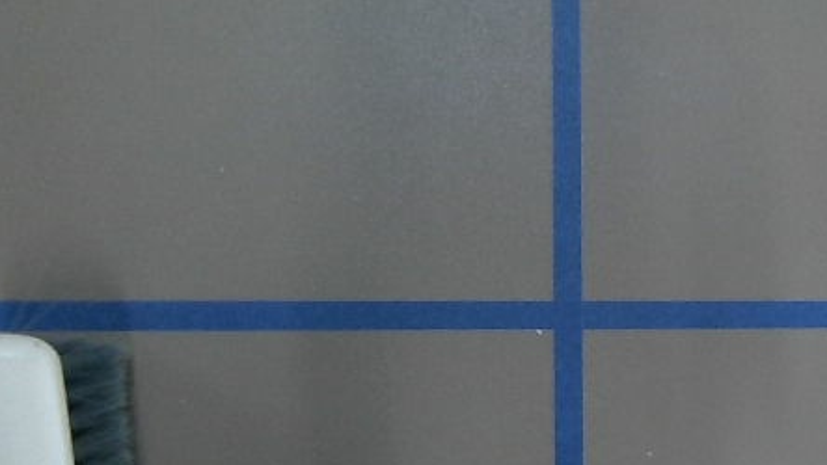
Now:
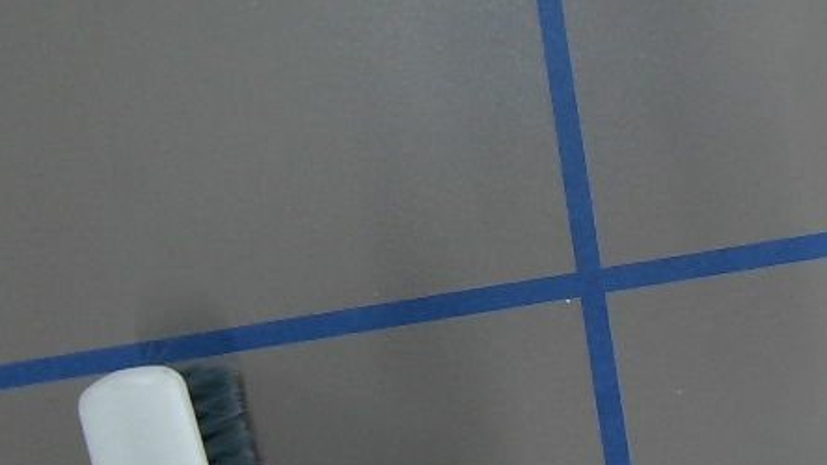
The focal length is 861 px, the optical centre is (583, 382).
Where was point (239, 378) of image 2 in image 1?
[128, 363]
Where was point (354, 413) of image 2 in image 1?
[266, 426]
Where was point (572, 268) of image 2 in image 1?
[549, 296]
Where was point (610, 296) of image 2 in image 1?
[587, 334]
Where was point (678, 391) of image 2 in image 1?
[648, 452]
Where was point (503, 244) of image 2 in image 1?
[474, 256]
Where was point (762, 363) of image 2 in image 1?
[744, 434]
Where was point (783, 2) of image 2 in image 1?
[817, 46]
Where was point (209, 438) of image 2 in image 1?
[80, 433]
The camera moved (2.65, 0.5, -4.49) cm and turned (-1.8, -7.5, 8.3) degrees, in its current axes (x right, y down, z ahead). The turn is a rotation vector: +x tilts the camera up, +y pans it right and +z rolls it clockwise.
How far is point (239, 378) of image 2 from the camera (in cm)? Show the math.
Same point in image 1: (128, 363)
Lens distortion: small
With the camera's turn undone = (128, 363) rotated by (1.8, 7.5, -8.3) degrees = (263, 392)
Shift in x = 263 - 239 = 24 px
Pixels from centre = 263 - 583 = -320 px
Depth = (focal length * move right - pixels from centre * move ahead) / shift = (861 * 2.65 - (-320) * (-4.49)) / 24 = (2281.65 - 1436.8) / 24 = 844.85 / 24 = 35.2 cm
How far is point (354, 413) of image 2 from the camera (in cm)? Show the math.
Same point in image 1: (266, 426)
Lens distortion: small
With the camera's turn undone = (266, 426) rotated by (1.8, 7.5, -8.3) degrees = (396, 433)
Shift in x = 396 - 354 = 42 px
Pixels from centre = 396 - 583 = -187 px
Depth = (focal length * move right - pixels from centre * move ahead) / shift = (861 * 2.65 - (-187) * (-4.49)) / 42 = (2281.65 - 839.63) / 42 = 1442.02 / 42 = 34.3 cm
